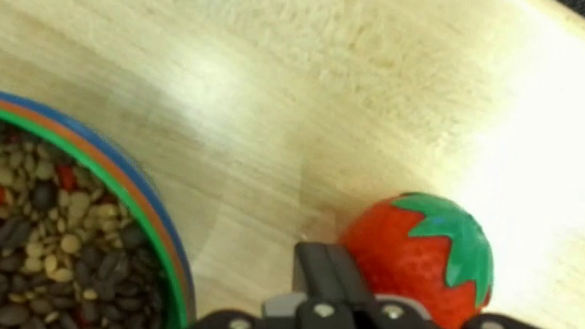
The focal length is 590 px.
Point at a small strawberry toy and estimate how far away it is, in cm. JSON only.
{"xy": [416, 244], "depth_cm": 15.8}
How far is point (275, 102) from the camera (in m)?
0.187
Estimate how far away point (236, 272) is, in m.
0.207
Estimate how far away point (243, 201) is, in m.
0.199
